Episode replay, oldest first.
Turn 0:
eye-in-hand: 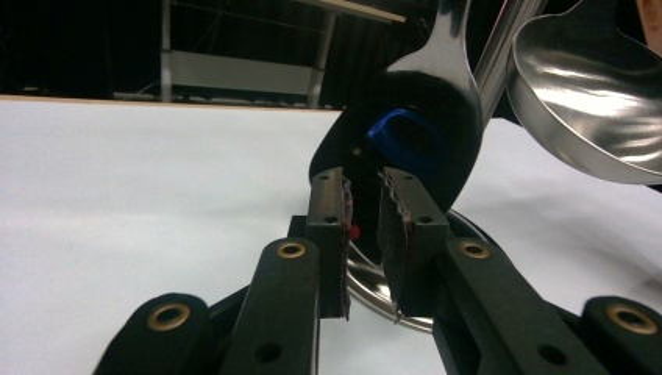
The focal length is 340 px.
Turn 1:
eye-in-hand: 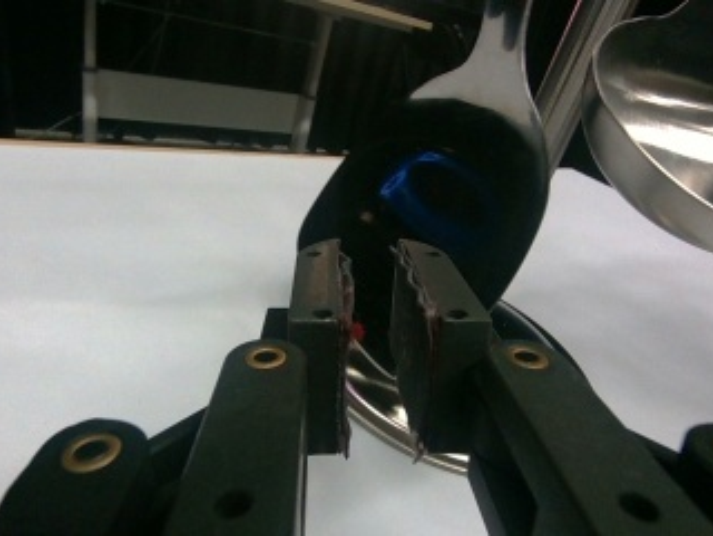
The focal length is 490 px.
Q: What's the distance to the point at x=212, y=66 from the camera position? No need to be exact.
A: Roughly 62 inches
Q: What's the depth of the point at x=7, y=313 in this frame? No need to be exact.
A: Roughly 7 inches
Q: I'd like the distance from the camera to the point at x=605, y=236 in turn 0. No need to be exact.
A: Roughly 13 inches
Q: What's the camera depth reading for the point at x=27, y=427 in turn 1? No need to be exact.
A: Roughly 6 inches
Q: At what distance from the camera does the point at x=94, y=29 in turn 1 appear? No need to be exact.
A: Roughly 53 inches
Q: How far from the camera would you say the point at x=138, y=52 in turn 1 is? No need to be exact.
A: Roughly 59 inches
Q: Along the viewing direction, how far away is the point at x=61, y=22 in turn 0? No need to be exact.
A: Roughly 52 inches
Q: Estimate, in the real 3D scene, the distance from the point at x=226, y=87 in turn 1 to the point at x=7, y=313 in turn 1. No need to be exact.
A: Roughly 62 inches
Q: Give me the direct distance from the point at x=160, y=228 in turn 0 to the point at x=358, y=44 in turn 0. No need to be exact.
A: Roughly 72 inches
